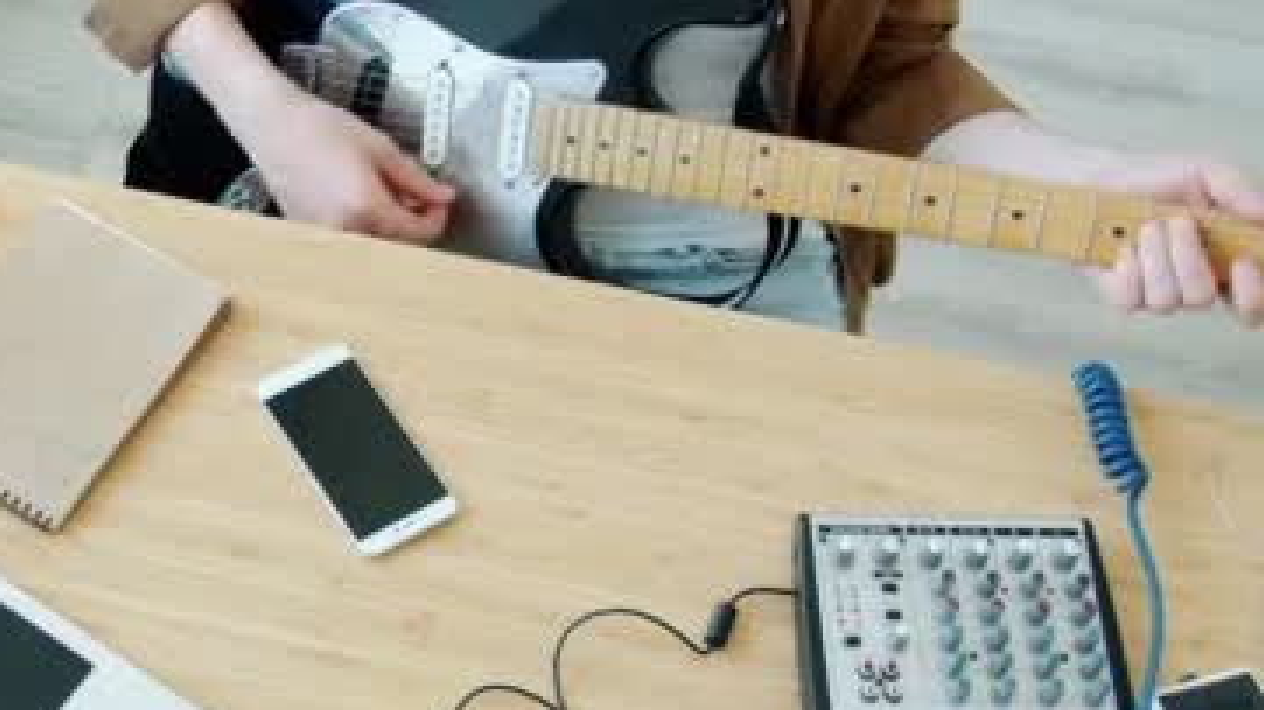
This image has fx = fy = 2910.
Would you say the white smartphone near (355,452) is wider than 0.1 meters?
1. No
2. Yes
1

Looking at this photo, what's the depth of the audio mixer near (961,687)?
1. 1.7 meters
2. 1.2 meters
1

